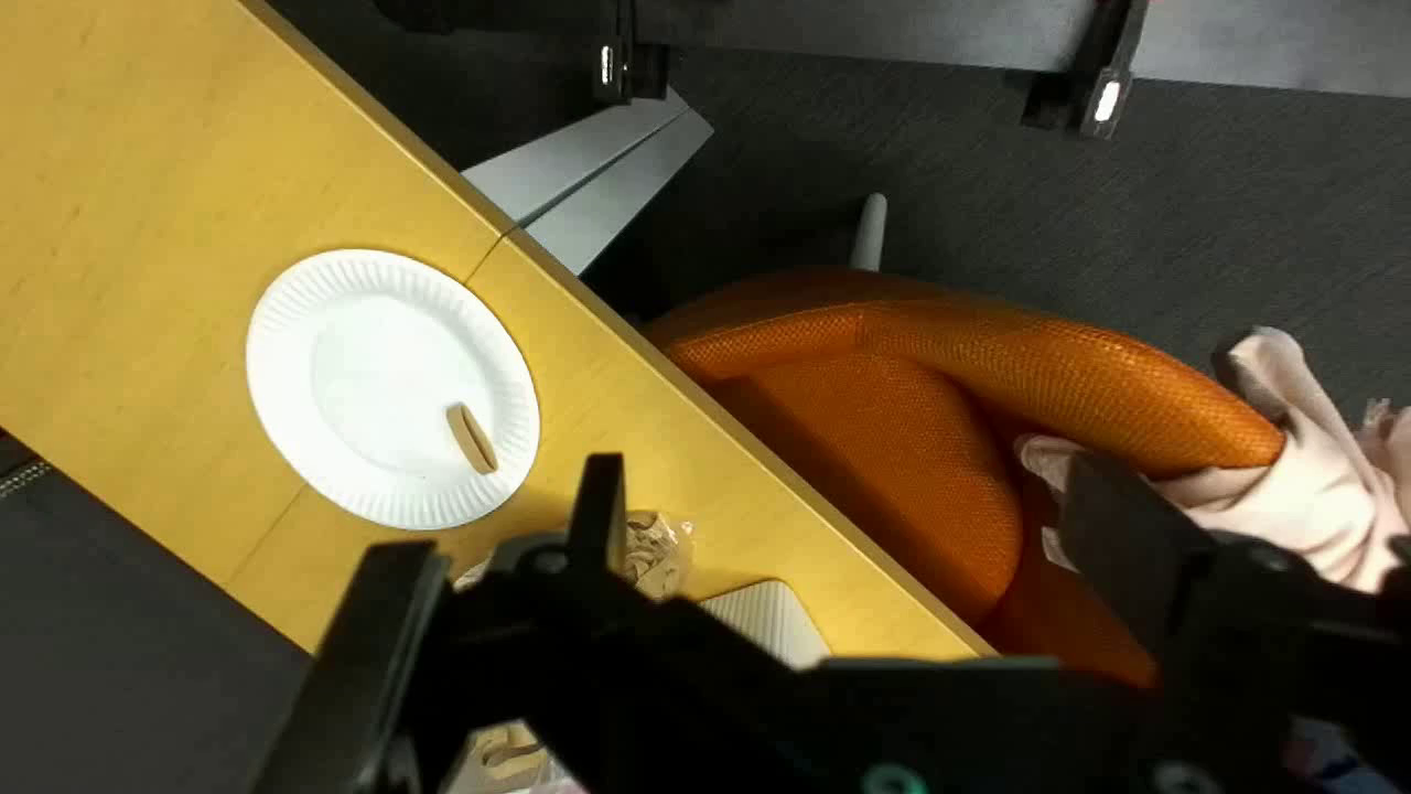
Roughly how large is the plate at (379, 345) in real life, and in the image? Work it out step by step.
Actual size ≈ 22.5 cm
Edges: (279, 276), (503, 501)
Size in pixels = √((503 - 279)² + (501 - 276)²) = 317 px
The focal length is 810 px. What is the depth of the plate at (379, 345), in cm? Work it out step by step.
Distance = focal length · actual size / size in pixels = 810 · 22.5 / 317 = 57.5 cm
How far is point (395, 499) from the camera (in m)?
0.64
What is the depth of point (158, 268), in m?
0.59
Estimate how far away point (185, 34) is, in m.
0.52
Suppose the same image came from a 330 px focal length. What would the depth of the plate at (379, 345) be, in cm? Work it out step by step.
Distance = focal length · actual size / size in pixels = 330 · 22.5 / 317 = 23.4 cm
